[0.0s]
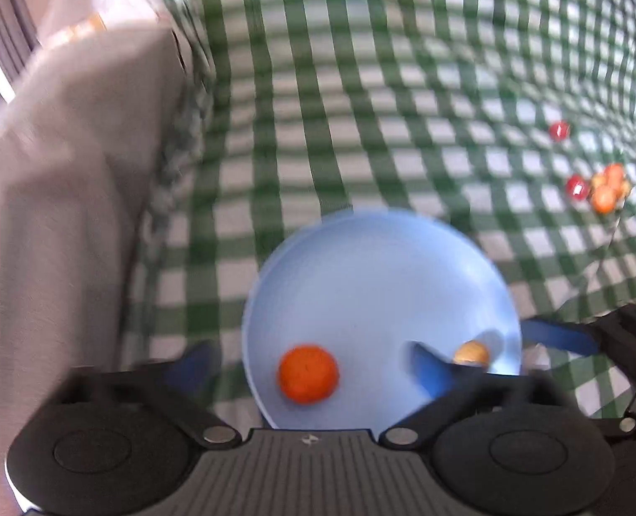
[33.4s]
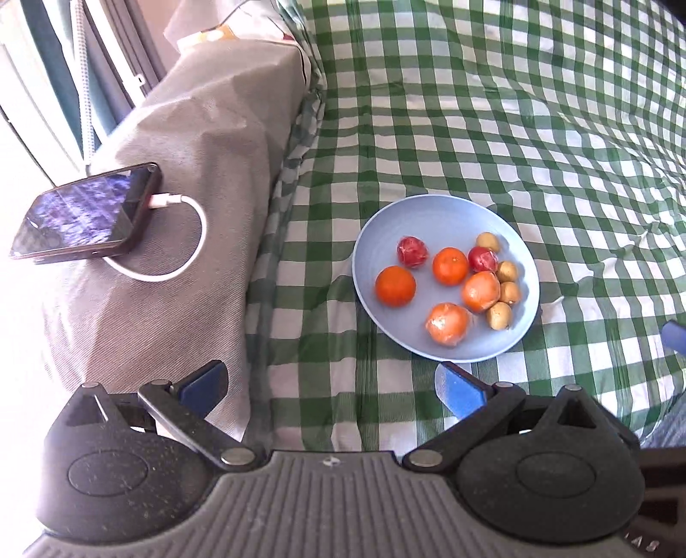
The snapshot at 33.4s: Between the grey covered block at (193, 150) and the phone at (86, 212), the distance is 0.103 metres.
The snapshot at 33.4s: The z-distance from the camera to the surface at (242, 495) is 0.047 metres.
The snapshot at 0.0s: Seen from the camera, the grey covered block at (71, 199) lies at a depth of 0.145 metres.
